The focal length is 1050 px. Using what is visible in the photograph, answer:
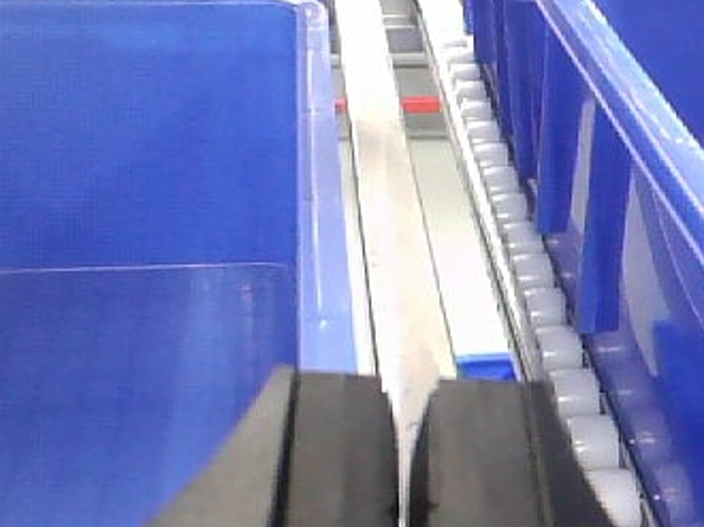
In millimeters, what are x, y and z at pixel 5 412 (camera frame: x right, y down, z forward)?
(-158, 68, 490)

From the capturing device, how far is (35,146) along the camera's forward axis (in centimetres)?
53.9

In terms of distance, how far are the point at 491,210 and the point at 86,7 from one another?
0.948 ft

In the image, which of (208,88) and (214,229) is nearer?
(208,88)

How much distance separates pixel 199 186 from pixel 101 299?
78mm

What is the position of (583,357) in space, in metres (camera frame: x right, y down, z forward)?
(0.119, 0.048, 0.541)

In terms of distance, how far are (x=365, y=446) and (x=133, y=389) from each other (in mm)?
409

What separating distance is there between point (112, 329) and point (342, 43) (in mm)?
354

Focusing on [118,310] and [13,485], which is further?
[118,310]

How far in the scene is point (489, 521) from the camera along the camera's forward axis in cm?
9.3

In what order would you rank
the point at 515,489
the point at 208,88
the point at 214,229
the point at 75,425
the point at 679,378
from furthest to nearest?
the point at 214,229 → the point at 208,88 → the point at 75,425 → the point at 679,378 → the point at 515,489

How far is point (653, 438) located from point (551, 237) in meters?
0.18

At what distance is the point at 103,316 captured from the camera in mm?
545

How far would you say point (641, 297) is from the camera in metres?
0.45

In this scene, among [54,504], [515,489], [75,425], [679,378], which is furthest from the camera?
[75,425]

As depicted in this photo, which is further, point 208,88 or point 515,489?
point 208,88

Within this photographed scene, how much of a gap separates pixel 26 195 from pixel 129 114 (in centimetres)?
7.2

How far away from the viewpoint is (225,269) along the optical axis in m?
0.58

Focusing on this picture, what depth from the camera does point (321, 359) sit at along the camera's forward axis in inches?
11.03

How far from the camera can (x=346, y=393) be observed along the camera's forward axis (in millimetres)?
114

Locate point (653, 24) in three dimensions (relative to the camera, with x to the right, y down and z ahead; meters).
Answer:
(0.169, -0.134, 0.579)

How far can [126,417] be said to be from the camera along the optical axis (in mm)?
485

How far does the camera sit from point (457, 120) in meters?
0.78
